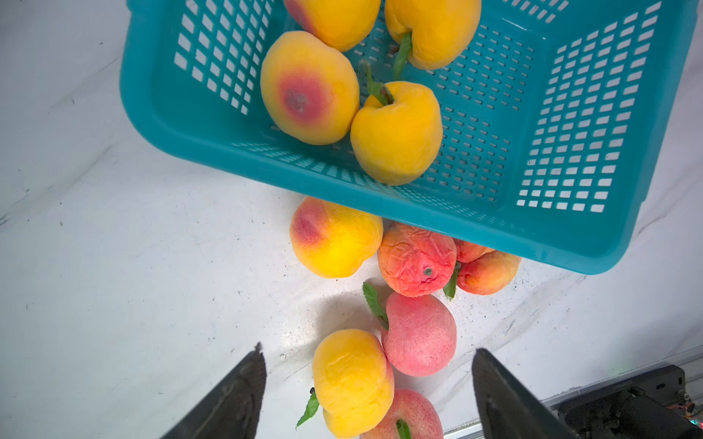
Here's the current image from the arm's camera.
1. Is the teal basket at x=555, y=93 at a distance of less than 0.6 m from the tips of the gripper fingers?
yes
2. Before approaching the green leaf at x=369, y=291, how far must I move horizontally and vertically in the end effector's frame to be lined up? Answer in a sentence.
Move the gripper 0.010 m right and 0.091 m down.
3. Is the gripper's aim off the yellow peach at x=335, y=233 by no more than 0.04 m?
yes
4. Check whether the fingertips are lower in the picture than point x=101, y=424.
No.
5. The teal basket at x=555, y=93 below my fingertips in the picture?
No.
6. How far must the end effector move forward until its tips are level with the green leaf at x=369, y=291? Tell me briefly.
Approximately 0.135 m.
